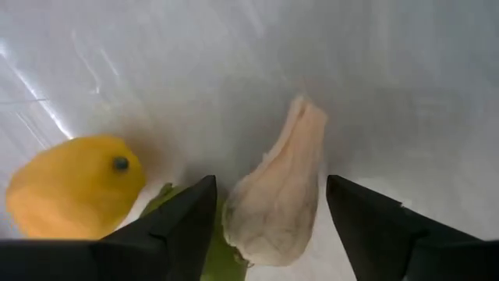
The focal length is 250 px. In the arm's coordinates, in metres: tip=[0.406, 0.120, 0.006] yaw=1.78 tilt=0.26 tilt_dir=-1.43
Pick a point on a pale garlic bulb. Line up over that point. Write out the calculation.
Pale garlic bulb: pixel (270, 204)
Spot straight below the gripper: (274, 187)
Gap right in the image ≈ 0.001 m
Gap up in the image ≈ 0.002 m
Image right, in the arm's axes = (cos(yaw), sin(yaw)) = (cos(1.78), sin(1.78)) = (-0.208, 0.978)
Image up, in the arm's axes = (-sin(yaw), cos(yaw)) = (-0.978, -0.208)
Move = gap right · image right + gap up · image up = 0.001 · (-0.208, 0.978) + 0.002 · (-0.978, -0.208) = (-0.002, 0.001) m
Target = tip + move = (0.406, 0.120) + (-0.002, 0.001) = (0.404, 0.121) m
Distance to move = √((-0.002)² + 0.001²) = 0.002 m
Lined up before moving (within 0.02 m)? 0.002 < 0.02, so yes
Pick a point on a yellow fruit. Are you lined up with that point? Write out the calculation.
Yellow fruit: pixel (73, 190)
Spot straight below the gripper: (274, 187)
Gap right in the image ≈ -0.073 m
Gap up in the image ≈ 0.005 m
Image right, in the arm's axes = (cos(yaw), sin(yaw)) = (cos(1.78), sin(1.78)) = (-0.208, 0.978)
Image up, in the arm's axes = (-sin(yaw), cos(yaw)) = (-0.978, -0.208)
Move = gap right · image right + gap up · image up = -0.073 · (-0.208, 0.978) + 0.005 · (-0.978, -0.208) = (0.010, -0.072) m
Target = tip + move = (0.406, 0.120) + (0.010, -0.072) = (0.416, 0.048) m
Distance to move = √(0.010² + (-0.072)²) = 0.073 m
Lined up (within 0.02 m)? 0.073 ≥ 0.02, so no
